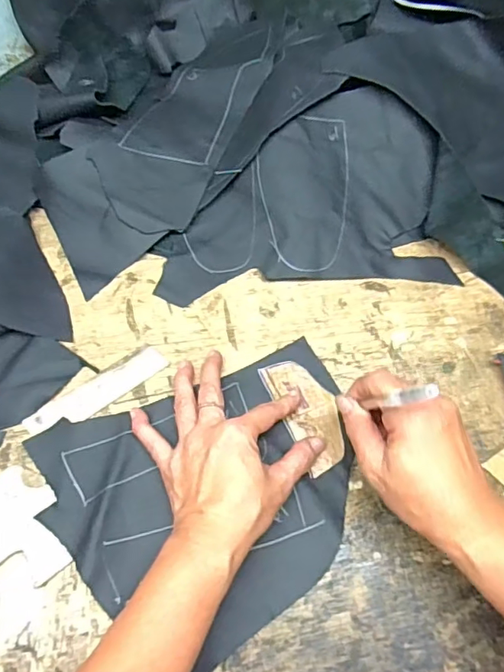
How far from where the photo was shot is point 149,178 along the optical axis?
467mm

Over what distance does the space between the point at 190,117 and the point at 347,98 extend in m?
0.143

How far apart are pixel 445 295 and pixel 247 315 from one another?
173mm

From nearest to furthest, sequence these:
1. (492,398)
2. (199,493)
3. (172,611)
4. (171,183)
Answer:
(172,611), (199,493), (492,398), (171,183)

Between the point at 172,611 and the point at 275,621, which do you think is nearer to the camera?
the point at 172,611

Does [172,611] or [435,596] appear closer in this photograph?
[172,611]

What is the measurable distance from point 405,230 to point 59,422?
0.337 m

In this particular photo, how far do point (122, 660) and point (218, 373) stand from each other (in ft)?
0.625

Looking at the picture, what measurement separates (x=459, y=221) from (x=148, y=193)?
271 millimetres

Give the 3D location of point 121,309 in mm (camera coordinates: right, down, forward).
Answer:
(-109, -22, 443)

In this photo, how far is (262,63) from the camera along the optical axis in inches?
19.15

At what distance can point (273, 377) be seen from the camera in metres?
0.417

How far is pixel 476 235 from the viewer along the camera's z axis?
1.492 feet

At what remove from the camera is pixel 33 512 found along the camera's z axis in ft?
1.196

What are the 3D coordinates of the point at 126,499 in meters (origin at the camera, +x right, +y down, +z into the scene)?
(-0.089, 0.115, 0.371)

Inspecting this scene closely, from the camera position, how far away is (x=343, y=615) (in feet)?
1.153

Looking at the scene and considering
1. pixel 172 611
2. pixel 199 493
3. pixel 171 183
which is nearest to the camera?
pixel 172 611

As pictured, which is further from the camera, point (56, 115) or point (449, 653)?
point (56, 115)

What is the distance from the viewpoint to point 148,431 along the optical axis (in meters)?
0.383

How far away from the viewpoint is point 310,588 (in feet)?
1.173

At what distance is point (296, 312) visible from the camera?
44.5cm

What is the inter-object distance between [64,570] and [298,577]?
0.159 metres

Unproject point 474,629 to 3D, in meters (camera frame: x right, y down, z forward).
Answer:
(0.148, 0.196, 0.351)
